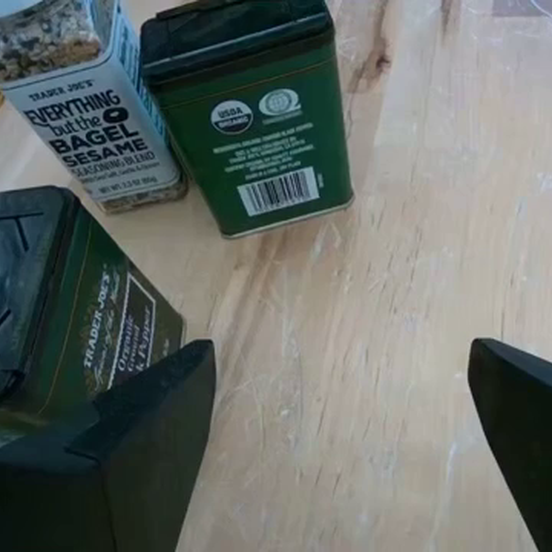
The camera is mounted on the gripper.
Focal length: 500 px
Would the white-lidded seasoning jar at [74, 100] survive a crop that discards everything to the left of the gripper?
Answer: no
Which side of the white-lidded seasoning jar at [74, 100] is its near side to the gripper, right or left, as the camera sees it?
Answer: right
